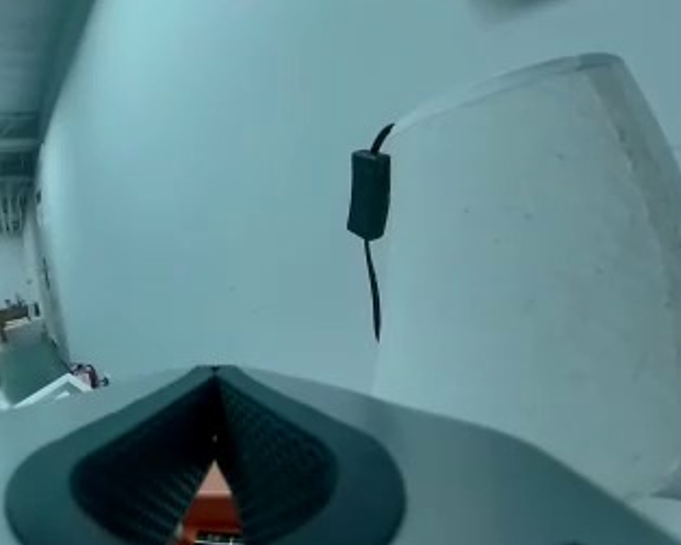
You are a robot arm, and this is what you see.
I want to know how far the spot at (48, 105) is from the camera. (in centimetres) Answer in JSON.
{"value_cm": 149.8}
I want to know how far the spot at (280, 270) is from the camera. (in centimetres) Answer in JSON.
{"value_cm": 50.9}
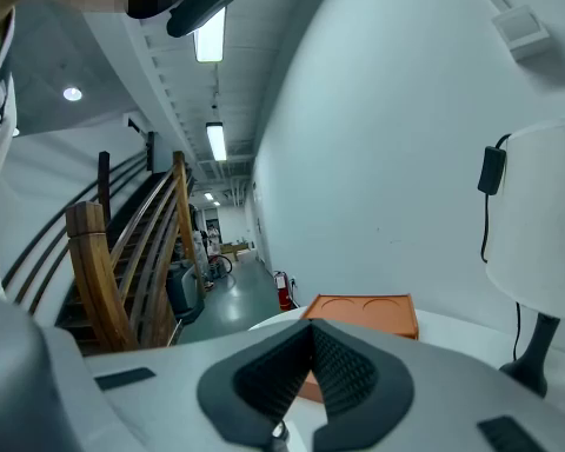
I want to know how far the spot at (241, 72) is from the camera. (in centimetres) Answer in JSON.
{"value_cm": 152.8}
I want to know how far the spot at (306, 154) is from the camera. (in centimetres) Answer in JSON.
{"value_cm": 102.8}
